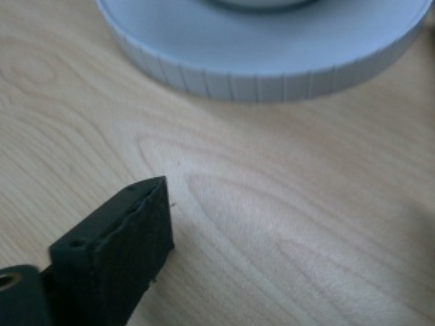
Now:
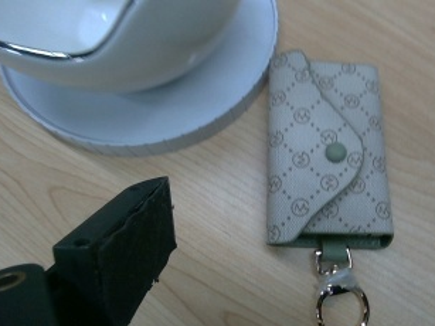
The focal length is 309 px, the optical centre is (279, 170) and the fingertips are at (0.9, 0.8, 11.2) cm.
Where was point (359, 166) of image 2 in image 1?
out of view
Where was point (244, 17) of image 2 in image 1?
out of view
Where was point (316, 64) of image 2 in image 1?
out of view
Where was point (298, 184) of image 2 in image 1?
out of view
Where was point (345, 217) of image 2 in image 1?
out of view
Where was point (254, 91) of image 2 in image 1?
[412, 33]
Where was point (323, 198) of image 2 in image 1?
out of view
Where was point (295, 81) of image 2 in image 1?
out of view
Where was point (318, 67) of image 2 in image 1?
out of view
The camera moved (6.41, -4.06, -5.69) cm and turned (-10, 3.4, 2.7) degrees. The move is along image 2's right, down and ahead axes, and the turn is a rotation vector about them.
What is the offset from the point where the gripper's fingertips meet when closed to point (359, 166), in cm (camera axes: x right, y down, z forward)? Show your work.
Match in image 1: out of view, so can't triangulate
Estimated depth: about 15.2 cm
Right of the camera = (x - centre x) * depth / focal length = (359 - 279) * 15.2 / 309 = 3.9 cm
Down from the camera = (y - centre y) * depth / focal length = (166 - 170) * 15.2 / 309 = -0.2 cm
Offset = (right, down, depth) - fingertips = (3.9, -0.2, 15.2) - (0.9, 0.8, 11.2) = (3.0, -1.0, 4.0) cm
Between the fingers? no
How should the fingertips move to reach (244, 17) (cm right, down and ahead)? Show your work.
Match in image 1: out of view, so can't triangulate
Estimated depth: about 19.5 cm
Right of the camera = (x - centre x) * depth / focal length = (244 - 279) * 19.5 / 309 = -2.2 cm
Down from the camera = (y - centre y) * depth / focal length = (17 - 170) * 19.5 / 309 = -9.7 cm
Offset = (right, down, depth) - fingertips = (-2.2, -9.7, 19.5) - (0.9, 0.8, 11.2) = (-3.1, -10.5, 8.3) cm
Between the fingers? no
